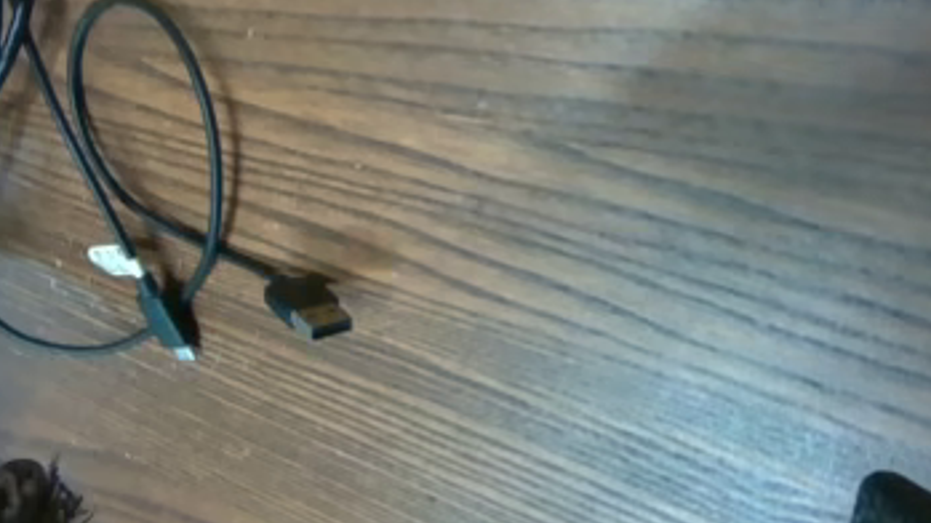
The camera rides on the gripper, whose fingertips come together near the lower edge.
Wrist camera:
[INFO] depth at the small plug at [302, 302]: 23.6 centimeters.
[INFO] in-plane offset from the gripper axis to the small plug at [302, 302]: Left: 4.6 centimeters; down: 5.3 centimeters.
